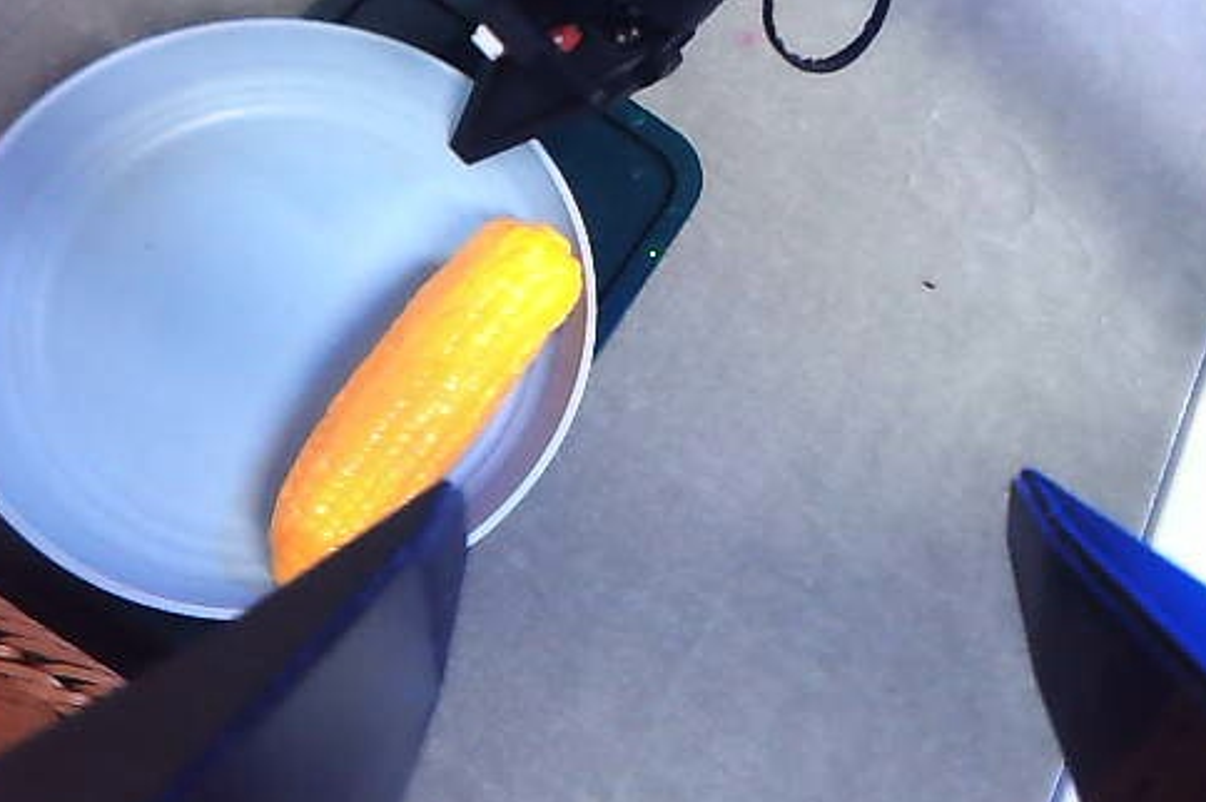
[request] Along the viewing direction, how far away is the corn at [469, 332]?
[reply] I'd say 37.4 cm.
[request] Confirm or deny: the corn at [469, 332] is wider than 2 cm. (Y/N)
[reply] Y
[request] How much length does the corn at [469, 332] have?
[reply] It's 14.1 cm long.
